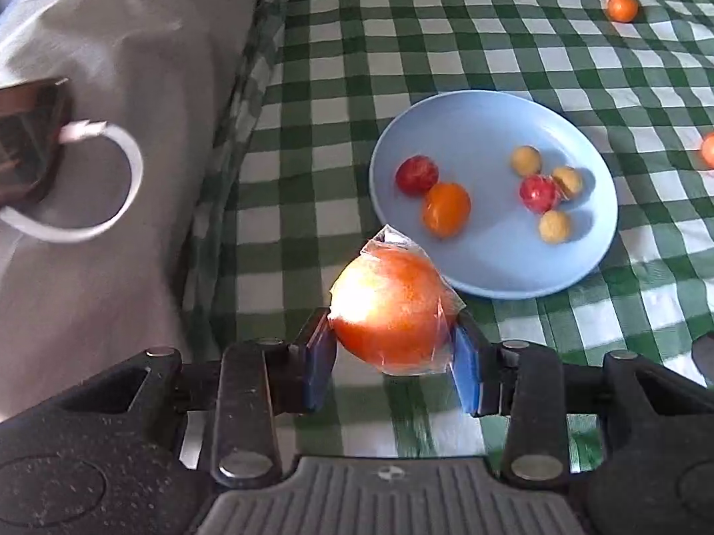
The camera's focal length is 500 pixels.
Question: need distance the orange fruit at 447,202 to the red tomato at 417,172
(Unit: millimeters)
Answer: roughly 37 millimeters

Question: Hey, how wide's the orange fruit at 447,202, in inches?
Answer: roughly 1.4 inches

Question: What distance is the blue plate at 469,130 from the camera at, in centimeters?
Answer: roughly 42.5 centimeters

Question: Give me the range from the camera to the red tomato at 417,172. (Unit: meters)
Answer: roughly 0.376 meters

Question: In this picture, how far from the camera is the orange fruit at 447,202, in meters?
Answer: roughly 0.355 meters

